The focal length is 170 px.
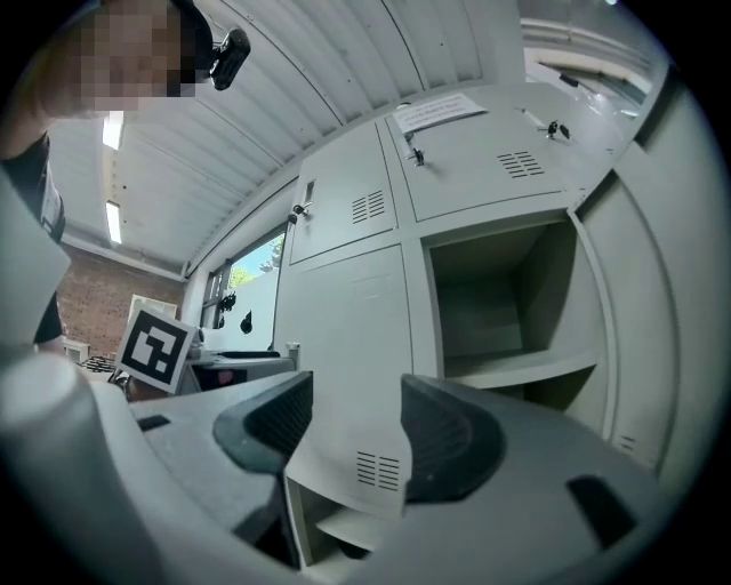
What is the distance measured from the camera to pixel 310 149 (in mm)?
1291

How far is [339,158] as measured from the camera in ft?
1.374

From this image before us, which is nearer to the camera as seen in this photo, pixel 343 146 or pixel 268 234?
pixel 343 146

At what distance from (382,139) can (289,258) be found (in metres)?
0.385

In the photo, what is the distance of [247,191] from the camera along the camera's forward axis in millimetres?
1661

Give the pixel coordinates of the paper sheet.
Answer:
(436, 110)

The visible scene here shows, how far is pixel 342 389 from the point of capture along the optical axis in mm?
248

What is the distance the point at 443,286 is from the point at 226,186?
92.86 inches

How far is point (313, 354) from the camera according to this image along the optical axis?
0.955 feet

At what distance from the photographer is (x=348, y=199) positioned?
0.349m

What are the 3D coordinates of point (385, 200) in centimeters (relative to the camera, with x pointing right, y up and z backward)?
(5.4, 17.0, -29.9)

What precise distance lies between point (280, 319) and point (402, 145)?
0.478 meters

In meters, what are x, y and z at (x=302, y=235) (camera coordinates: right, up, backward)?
(-0.132, 0.134, -0.398)

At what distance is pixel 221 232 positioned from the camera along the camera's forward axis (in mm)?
2005

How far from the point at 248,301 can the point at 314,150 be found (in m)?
1.761

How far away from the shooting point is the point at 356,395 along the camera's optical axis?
233 mm

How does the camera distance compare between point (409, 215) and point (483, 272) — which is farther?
point (483, 272)

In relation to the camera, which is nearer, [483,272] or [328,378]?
[328,378]
